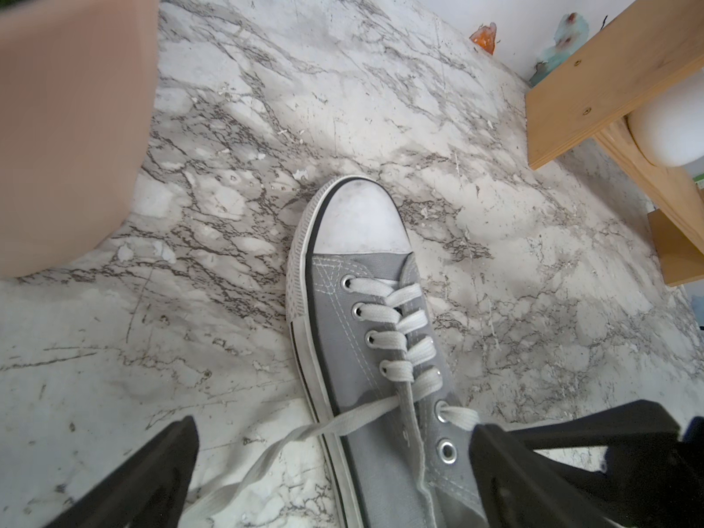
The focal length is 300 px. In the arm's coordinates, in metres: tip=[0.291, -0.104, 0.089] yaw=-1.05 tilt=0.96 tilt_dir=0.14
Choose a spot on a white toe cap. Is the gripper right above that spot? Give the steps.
White toe cap: pixel (359, 226)
Spot straight below the gripper: (264, 422)
Gap right in the image ≈ 0.029 m
Gap up in the image ≈ 0.091 m
Image right, in the arm's axes = (cos(yaw), sin(yaw)) = (cos(-1.05), sin(-1.05)) = (0.498, -0.867)
Image up, in the arm's axes = (-sin(yaw), cos(yaw)) = (0.867, 0.498)
Move = gap right * image right + gap up * image up = 0.029 * (0.498, -0.867) + 0.091 * (0.867, 0.498) = (0.093, 0.020) m
Target = tip + move = (0.291, -0.104) + (0.093, 0.020) = (0.384, -0.084) m
Distance to move = sqrt(0.093^2 + 0.020^2) = 0.095 m
Lined up (within 0.02 m)? 0.095 >= 0.02, so no
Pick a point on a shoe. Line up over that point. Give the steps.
Shoe: pixel (394, 426)
Spot straight below the gripper: (264, 422)
Gap right in the image ≈ 0.043 m
Gap up in the image ≈ 0.000 m
Image right, in the arm's axes = (cos(yaw), sin(yaw)) = (cos(-1.05), sin(-1.05)) = (0.498, -0.867)
Image up, in the arm's axes = (-sin(yaw), cos(yaw)) = (0.867, 0.498)
Move = gap right * image right + gap up * image up = 0.043 * (0.498, -0.867) + 0.000 * (0.867, 0.498) = (0.021, -0.037) m
Target = tip + move = (0.291, -0.104) + (0.021, -0.037) = (0.312, -0.141) m
Distance to move = sqrt(0.021^2 + (-0.037)^2) = 0.043 m
Lined up already (within 0.02 m)? 0.043 >= 0.02, so no
